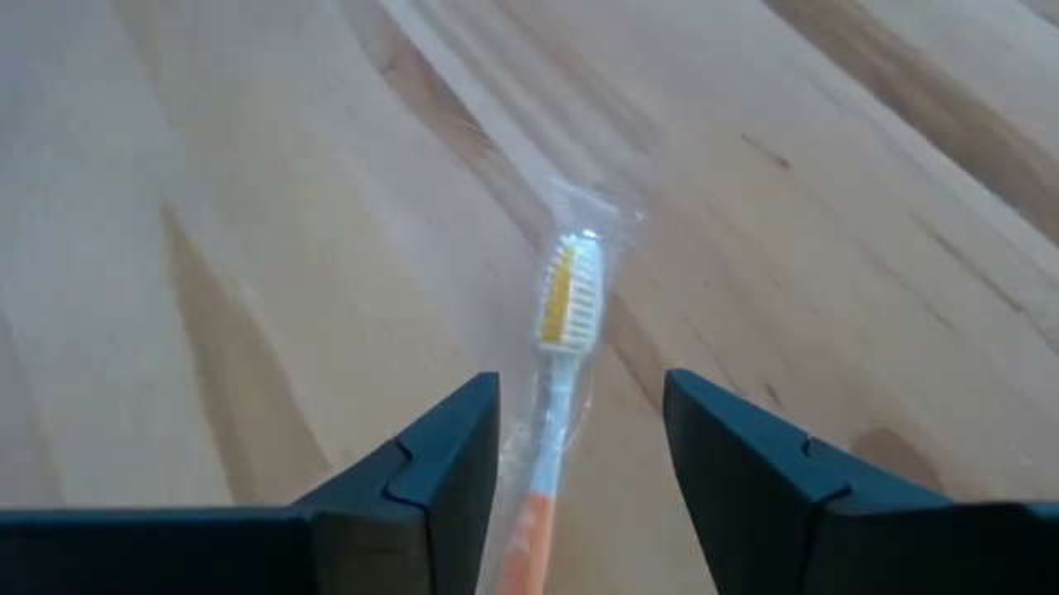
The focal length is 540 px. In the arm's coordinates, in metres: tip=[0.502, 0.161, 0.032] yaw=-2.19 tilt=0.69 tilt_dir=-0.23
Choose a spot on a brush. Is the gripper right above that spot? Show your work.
Brush: pixel (561, 354)
Spot straight below the gripper: (619, 402)
Offset right in the picture ≈ -0.014 m
Offset up in the picture ≈ 0.012 m
Picture right, in the arm's axes = (cos(yaw), sin(yaw)) = (cos(-2.19), sin(-2.19)) = (-0.580, -0.814)
Picture up, in the arm's axes = (-sin(yaw), cos(yaw)) = (0.814, -0.580)
Move = offset right × picture right + offset up × picture up = -0.014 × (-0.580, -0.814) + 0.012 × (0.814, -0.580) = (0.018, 0.004) m
New position = tip + move = (0.502, 0.161) + (0.018, 0.004) = (0.520, 0.165) m
Distance to move = √(0.018² + 0.004²) = 0.018 m
Lined up (within 0.02 m)? 0.018 < 0.02, so yes
